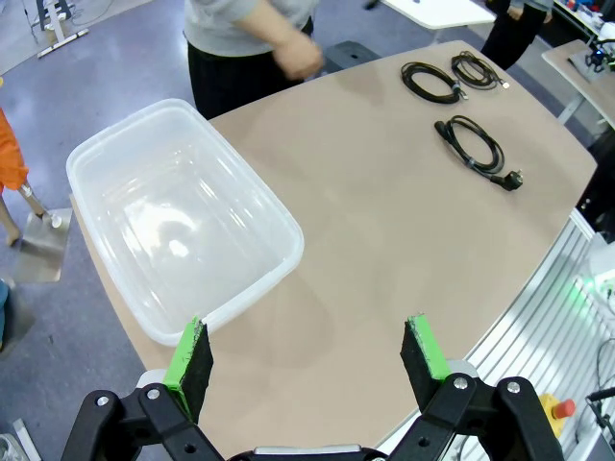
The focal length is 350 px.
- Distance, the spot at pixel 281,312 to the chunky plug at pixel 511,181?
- Best guess: 52.2 cm.
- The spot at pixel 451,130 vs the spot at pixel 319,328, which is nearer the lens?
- That's the spot at pixel 319,328.
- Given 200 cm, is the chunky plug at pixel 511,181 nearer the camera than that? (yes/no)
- Yes
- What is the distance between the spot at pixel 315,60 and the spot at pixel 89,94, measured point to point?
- Best guess: 200.0 cm.
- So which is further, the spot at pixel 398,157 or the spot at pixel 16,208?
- I'd go with the spot at pixel 16,208.
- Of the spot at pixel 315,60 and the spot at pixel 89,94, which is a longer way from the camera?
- The spot at pixel 89,94 is the more distant one.
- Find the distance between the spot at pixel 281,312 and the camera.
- It's 47.3 cm away.
